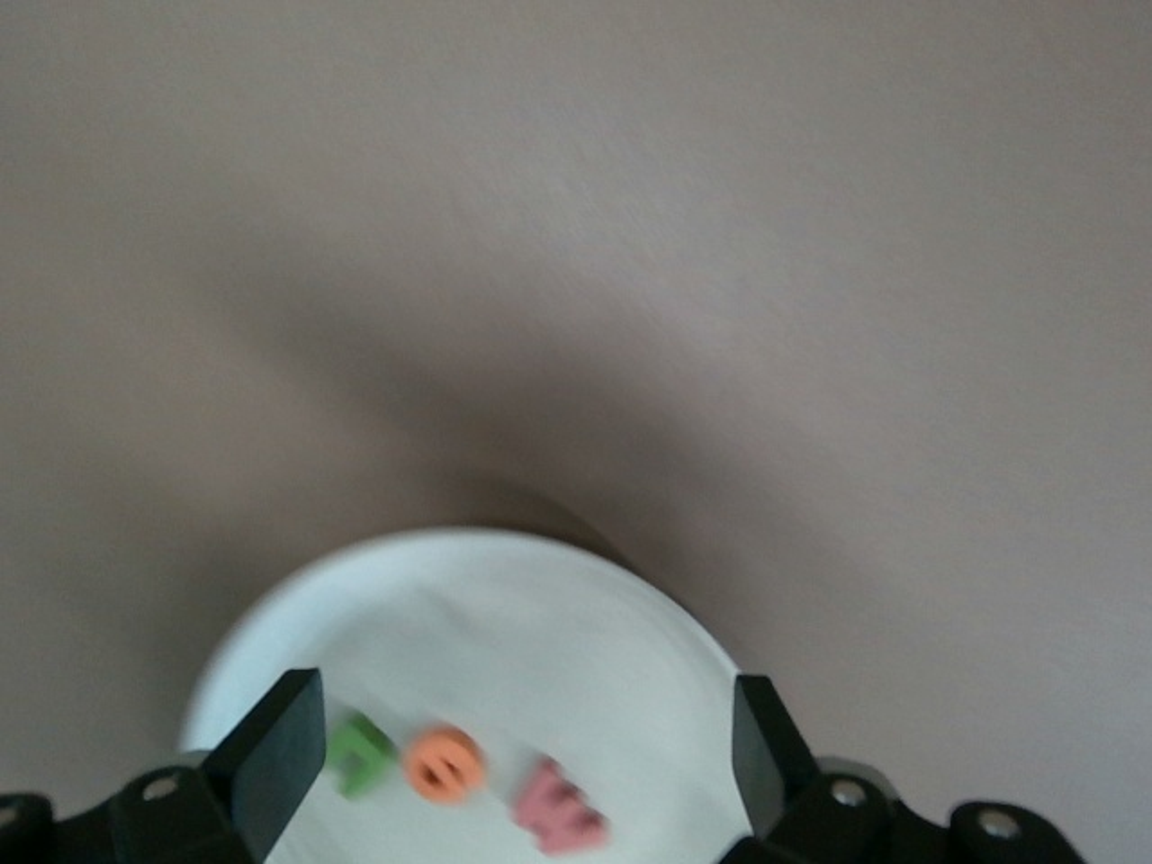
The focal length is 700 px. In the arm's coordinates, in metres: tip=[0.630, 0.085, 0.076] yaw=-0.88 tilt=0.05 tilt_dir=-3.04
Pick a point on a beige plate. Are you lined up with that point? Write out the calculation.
Beige plate: pixel (504, 612)
Where the gripper would land: (551, 581)
Gap right in the picture ≈ -0.017 m
Gap up in the picture ≈ -0.012 m
Picture right, in the arm's axes = (cos(yaw), sin(yaw)) = (cos(-0.88), sin(-0.88)) = (0.637, -0.771)
Picture up, in the arm's axes = (-sin(yaw), cos(yaw)) = (0.771, 0.637)
Move = gap right × picture right + gap up × picture up = -0.017 × (0.637, -0.771) + (-0.012) × (0.771, 0.637) = (-0.020, 0.005) m
New position = tip + move = (0.630, 0.085) + (-0.020, 0.005) = (0.610, 0.090) m
Distance to move = √((-0.020)² + 0.005²) = 0.021 m
Lined up (within 0.02 m)? 0.021 ≥ 0.02, so no
